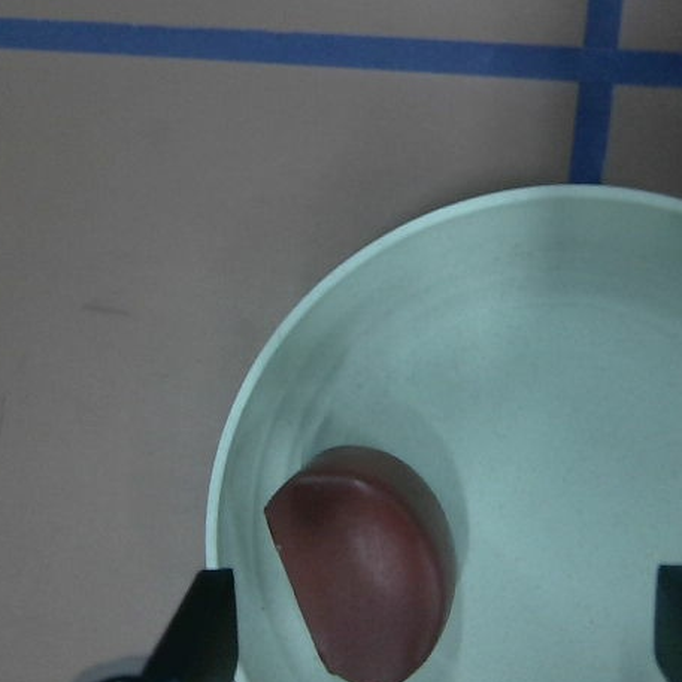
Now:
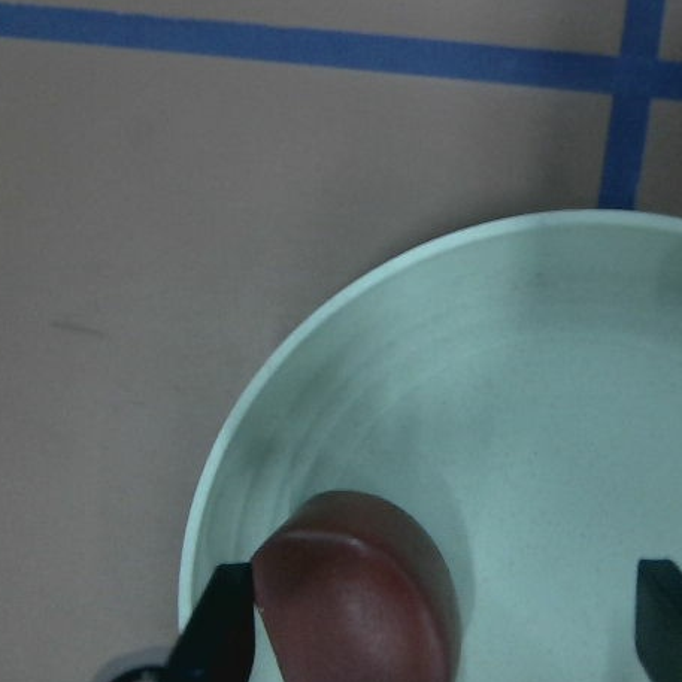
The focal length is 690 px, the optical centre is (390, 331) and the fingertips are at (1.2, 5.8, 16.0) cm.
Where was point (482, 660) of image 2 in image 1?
[478, 594]
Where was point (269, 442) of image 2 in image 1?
[281, 404]
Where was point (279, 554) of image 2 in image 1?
[293, 496]
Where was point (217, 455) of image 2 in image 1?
[235, 415]
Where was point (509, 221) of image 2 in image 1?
[495, 196]
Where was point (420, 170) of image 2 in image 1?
[410, 156]
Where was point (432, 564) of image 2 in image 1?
[429, 506]
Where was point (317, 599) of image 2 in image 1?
[327, 534]
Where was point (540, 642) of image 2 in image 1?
[530, 578]
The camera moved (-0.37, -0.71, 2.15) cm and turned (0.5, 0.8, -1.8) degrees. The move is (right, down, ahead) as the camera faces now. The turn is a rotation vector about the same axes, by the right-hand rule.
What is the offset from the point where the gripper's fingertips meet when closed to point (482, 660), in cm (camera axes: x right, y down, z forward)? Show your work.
Match in image 1: (478, 594)
Lens distortion: small
Without the rotation = (478, 594) rotated by (-0.5, -0.8, 1.8) degrees = (460, 603)
Disparity in y = 603 - 660 = -57 px
Pixels from centre = 603 - 331 = 272 px
Depth = (focal length * move down - pixels from centre * move ahead) / disparity = (690 * (-0.71) - 272 * 2.15) / (-57) = (-489.9 - 584.8) / (-57) = -1074.7 / (-57) = 18.9 cm
Right of the camera = (x - centre x) * depth / focal length = (482 - 390) * 18.9 / 690 = 2.5 cm
Down from the camera = (y - centre y) * depth / focal length = (660 - 331) * 18.9 / 690 = 9.0 cm
From the fingertips = (right, down, depth) - fingertips = (2.5, 9.0, 18.9) - (1.2, 5.8, 16.0) = (1.3, 3.2, 2.9) cm
Between the fingers? no
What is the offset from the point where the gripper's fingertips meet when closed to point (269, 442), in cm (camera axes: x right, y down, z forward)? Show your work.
Match in image 1: (281, 404)
Lens distortion: small
Without the rotation = (281, 404) rotated by (-0.5, -0.8, 1.8) degrees = (269, 407)
Disparity in y = 407 - 442 = -35 px
Pixels from centre = 407 - 331 = 76 px
Depth = (focal length * move down - pixels from centre * move ahead) / disparity = (690 * (-0.71) - 76 * 2.15) / (-35) = (-489.9 - 163.4) / (-35) = -653.3 / (-35) = 18.7 cm
Right of the camera = (x - centre x) * depth / focal length = (269 - 390) * 18.7 / 690 = -3.3 cm
Down from the camera = (y - centre y) * depth / focal length = (442 - 331) * 18.7 / 690 = 3.0 cm
From the fingertips = (right, down, depth) - fingertips = (-3.3, 3.0, 18.7) - (1.2, 5.8, 16.0) = (-4.5, -2.8, 2.7) cm
Between the fingers? no
